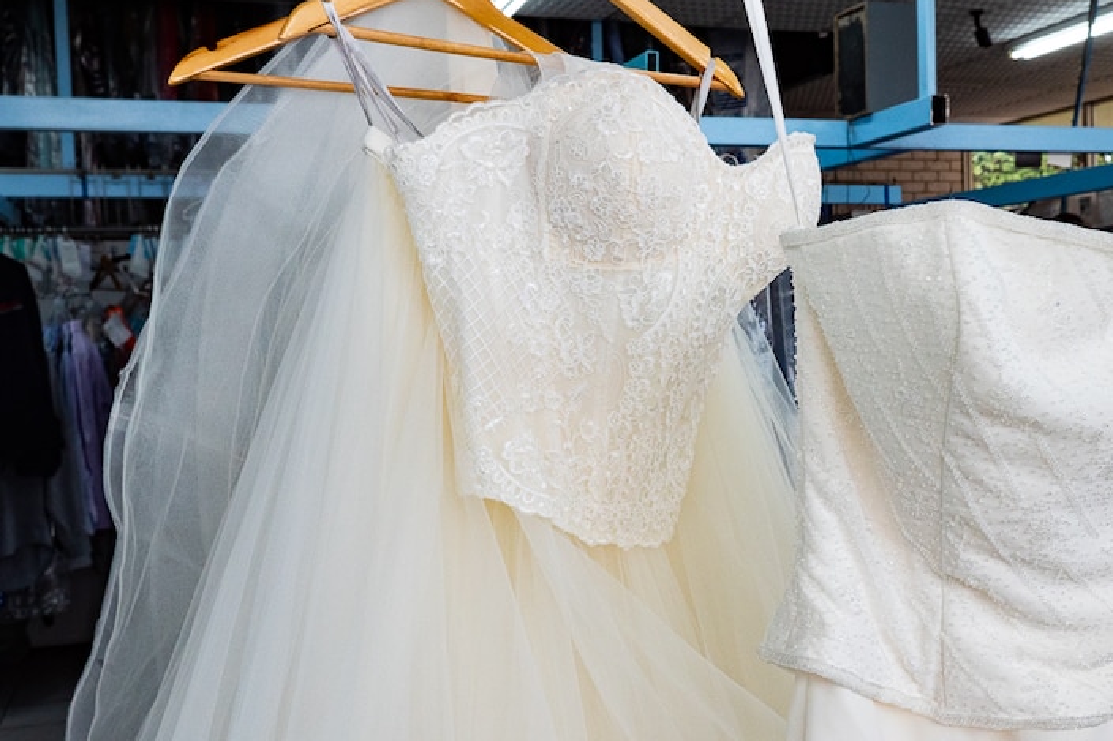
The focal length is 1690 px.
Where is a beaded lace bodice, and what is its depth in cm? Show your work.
Position in the image: (1025, 458)
Edge pixels: (973, 724), (1072, 226)
Size in the image = √((1072 - 973)² + (724 - 226)²) = 508 px
True size ≈ 34.8 cm
Distance = focal length · true size / size in the image = 1690 · 34.8 / 508 = 115.8 cm
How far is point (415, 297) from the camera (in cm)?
135.1
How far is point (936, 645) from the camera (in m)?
1.153
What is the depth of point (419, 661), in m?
1.285
